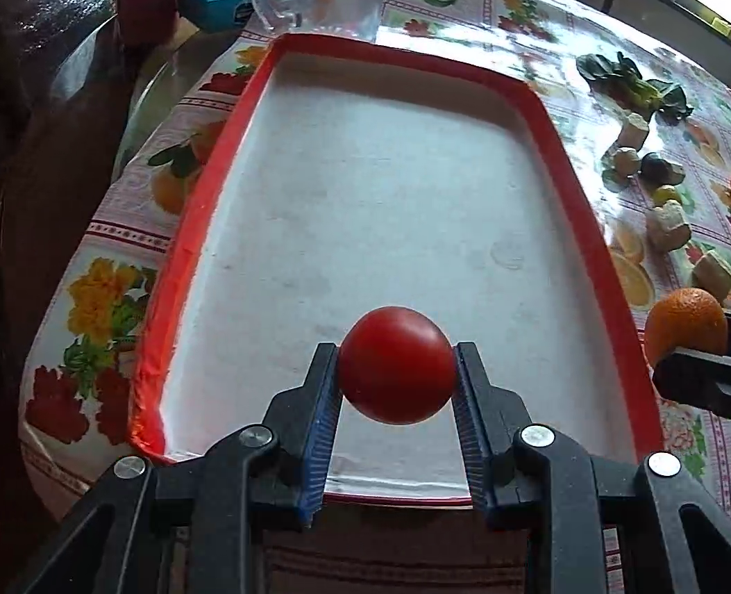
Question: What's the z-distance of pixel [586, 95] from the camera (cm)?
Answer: 37.8 centimeters

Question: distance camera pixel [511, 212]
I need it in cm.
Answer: 24.7 centimeters

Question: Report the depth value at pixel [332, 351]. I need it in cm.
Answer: 11.7 centimeters

